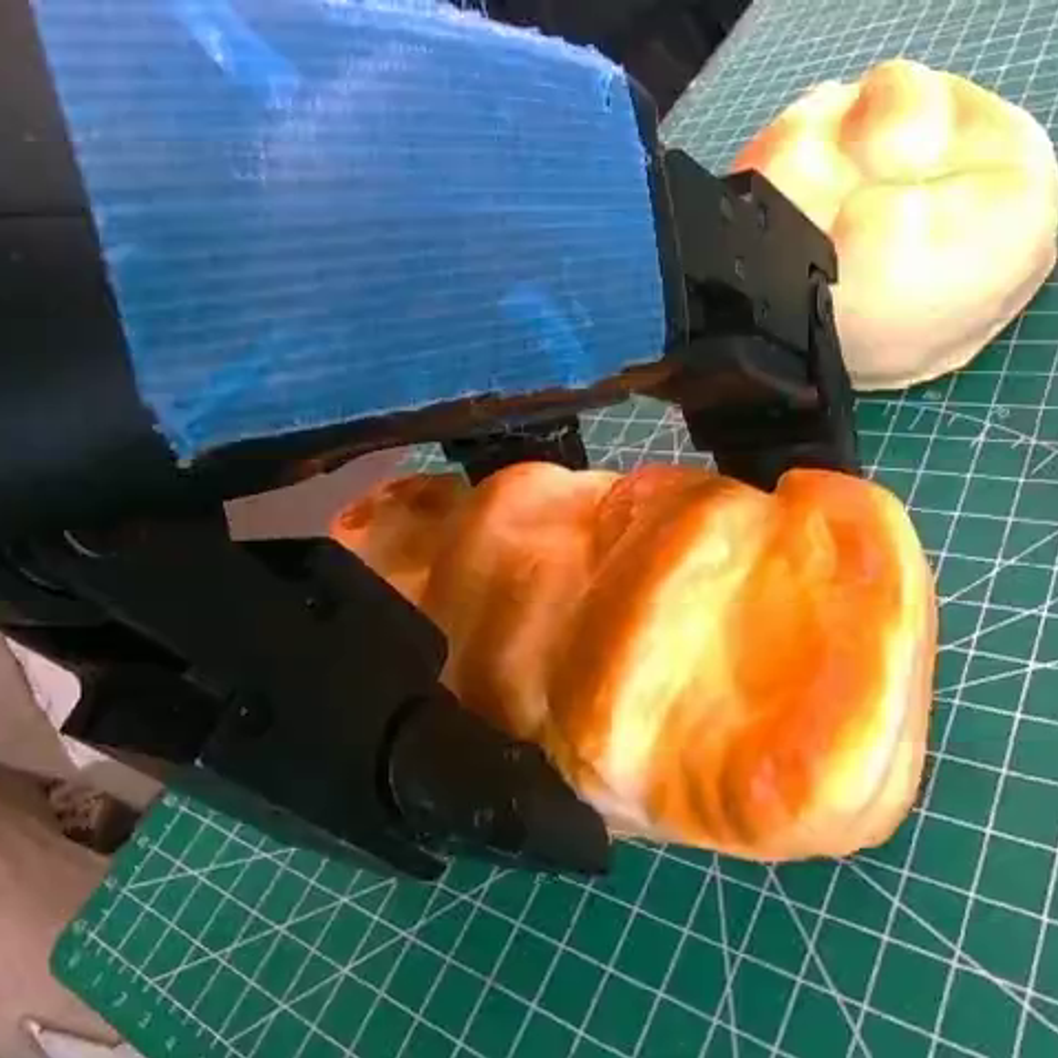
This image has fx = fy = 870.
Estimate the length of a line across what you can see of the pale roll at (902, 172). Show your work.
Real span ≈ 6.5 cm
Opposite edges: (853, 80), (992, 339)
Span in pixels = √((992 - 853)² + (339 - 80)²) = 294 px
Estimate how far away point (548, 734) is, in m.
0.111
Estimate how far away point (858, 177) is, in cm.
17.1
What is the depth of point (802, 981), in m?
0.122
